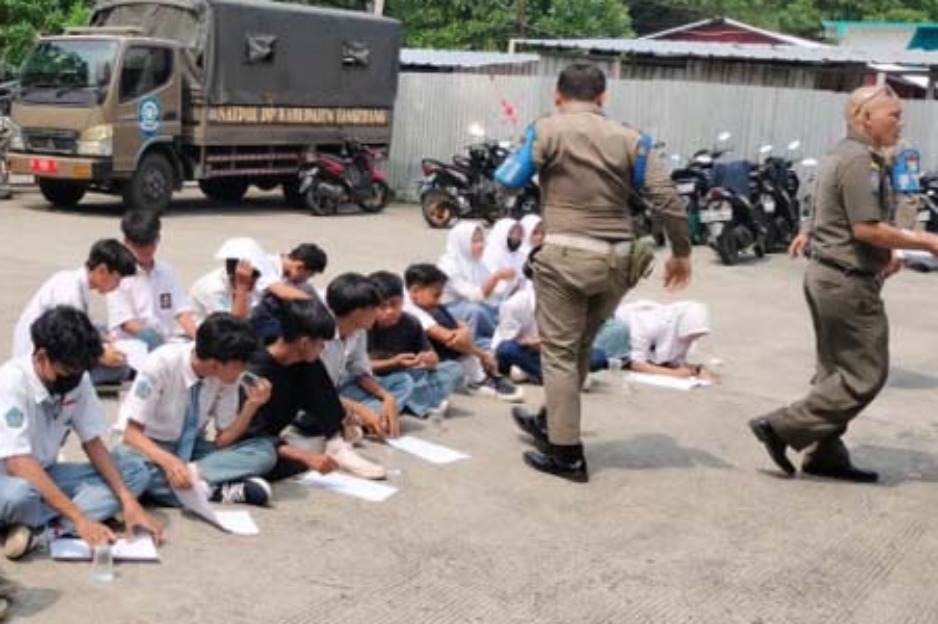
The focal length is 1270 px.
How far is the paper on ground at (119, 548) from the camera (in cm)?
432.0
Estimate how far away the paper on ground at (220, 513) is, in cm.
471.1
